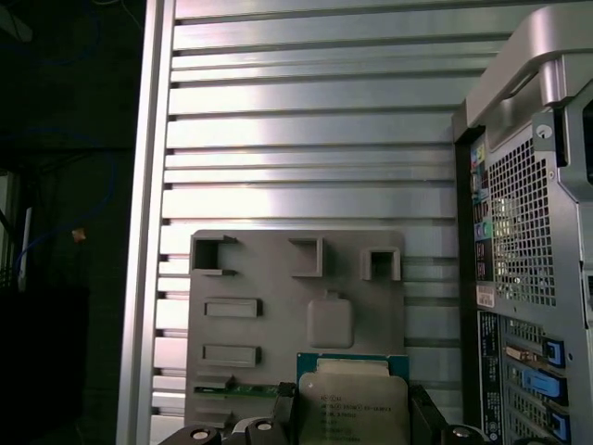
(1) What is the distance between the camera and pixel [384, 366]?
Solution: 151 millimetres.
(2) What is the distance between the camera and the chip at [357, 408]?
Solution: 137 millimetres.
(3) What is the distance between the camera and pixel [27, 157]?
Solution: 1389 millimetres.
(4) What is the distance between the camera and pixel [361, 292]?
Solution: 364 millimetres.
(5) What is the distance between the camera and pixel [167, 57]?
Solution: 428 millimetres.
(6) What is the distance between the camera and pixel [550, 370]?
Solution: 218 millimetres.
